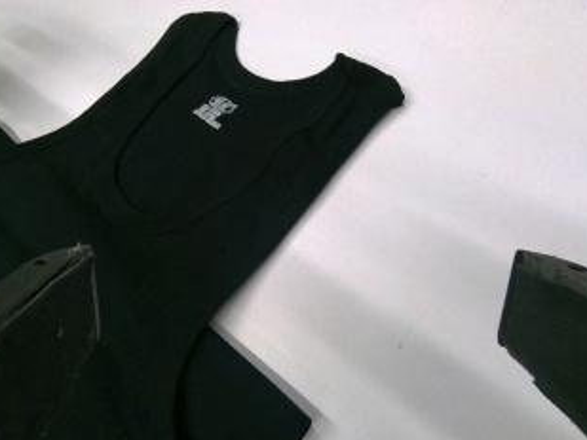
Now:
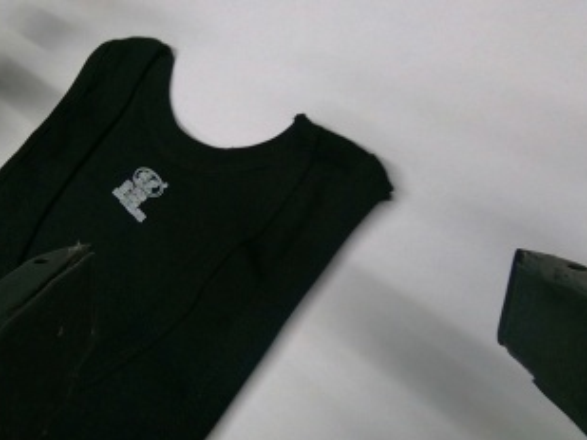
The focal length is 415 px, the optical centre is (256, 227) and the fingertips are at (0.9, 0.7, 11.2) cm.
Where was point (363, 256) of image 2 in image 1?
[382, 140]
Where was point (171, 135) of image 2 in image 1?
[239, 74]
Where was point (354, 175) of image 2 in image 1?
[376, 91]
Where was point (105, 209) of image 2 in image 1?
[187, 123]
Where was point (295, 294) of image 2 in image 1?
[334, 164]
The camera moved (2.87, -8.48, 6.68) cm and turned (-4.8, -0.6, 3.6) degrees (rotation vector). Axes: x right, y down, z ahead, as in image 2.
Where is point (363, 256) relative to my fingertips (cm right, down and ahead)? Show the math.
In image 1: (382, 140)
Lens distortion: small
With the camera's turn undone = (382, 140) rotated by (4.8, 0.6, -3.6) degrees = (383, 94)
Disparity in y = 94 - 256 = -162 px
Pixels from centre = 94 - 227 = -133 px
Depth = (focal length * move down - pixels from centre * move ahead) / disparity = (415 * (-8.48) - (-133) * 6.68) / (-162) = (-3519.2 - (-888.44)) / (-162) = -2630.76 / (-162) = 16.2 cm
Right of the camera = (x - centre x) * depth / focal length = (363 - 256) * 16.2 / 415 = 4.2 cm
Down from the camera = (y - centre y) * depth / focal length = (256 - 227) * 16.2 / 415 = 1.1 cm
From the fingertips = (right, down, depth) - fingertips = (4.2, 1.1, 16.2) - (0.9, 0.7, 11.2) = (3.3, 0.4, 5.0) cm
Between the fingers? no
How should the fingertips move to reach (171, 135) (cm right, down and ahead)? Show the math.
In image 1: (239, 74)
Lens distortion: small
With the camera's turn undone = (239, 74) rotated by (4.8, 0.6, -3.6) degrees = (232, 35)
Disparity in y = 35 - 135 = -100 px
Pixels from centre = 35 - 227 = -192 px
Depth = (focal length * move down - pixels from centre * move ahead) / disparity = (415 * (-8.48) - (-192) * 6.68) / (-100) = (-3519.2 - (-1282.56)) / (-100) = -2236.64 / (-100) = 22.4 cm
Right of the camera = (x - centre x) * depth / focal length = (171 - 256) * 22.4 / 415 = -4.6 cm
Down from the camera = (y - centre y) * depth / focal length = (135 - 227) * 22.4 / 415 = -5.0 cm
From the fingertips = (right, down, depth) - fingertips = (-4.6, -5.0, 22.4) - (0.9, 0.7, 11.2) = (-5.5, -5.7, 11.2) cm
Between the fingers? no
